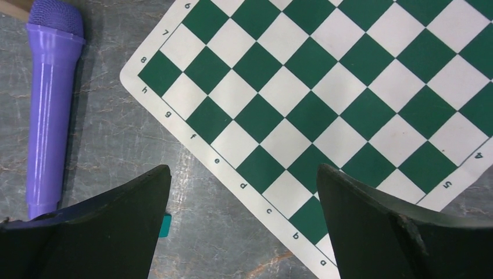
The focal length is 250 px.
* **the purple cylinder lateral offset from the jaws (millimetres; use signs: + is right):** -186
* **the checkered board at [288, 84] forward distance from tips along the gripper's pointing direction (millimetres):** 120
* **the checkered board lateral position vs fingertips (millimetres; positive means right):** 44
